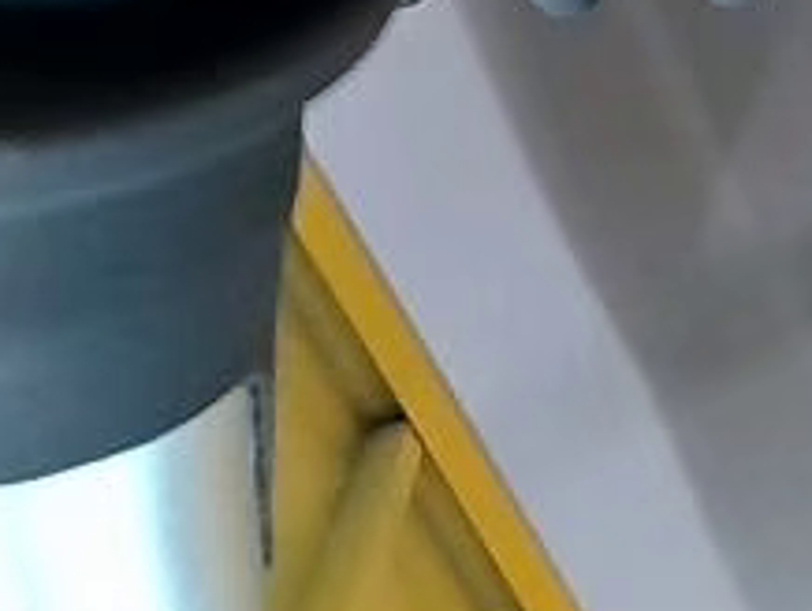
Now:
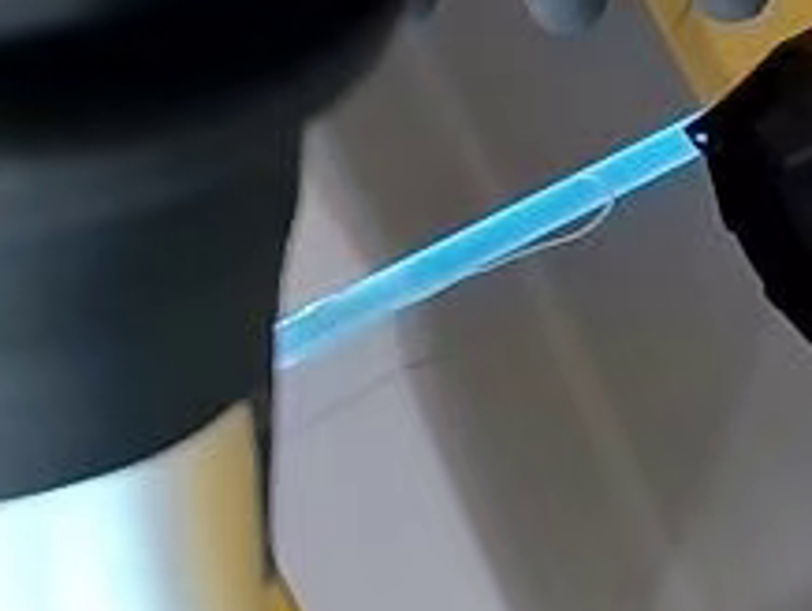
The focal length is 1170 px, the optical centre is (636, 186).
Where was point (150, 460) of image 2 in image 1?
on the gripper
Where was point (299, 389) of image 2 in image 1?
out of view
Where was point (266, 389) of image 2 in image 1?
on the gripper
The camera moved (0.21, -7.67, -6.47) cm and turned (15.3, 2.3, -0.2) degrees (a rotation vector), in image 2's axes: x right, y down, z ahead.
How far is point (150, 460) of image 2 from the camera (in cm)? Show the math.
Same point in image 1: it moves with the camera, so can't triangulate
Depth by eye ≈ 6.7 cm
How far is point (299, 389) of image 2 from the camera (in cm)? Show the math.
Same point in image 1: out of view, so can't triangulate
Depth by eye ≈ 96.4 cm
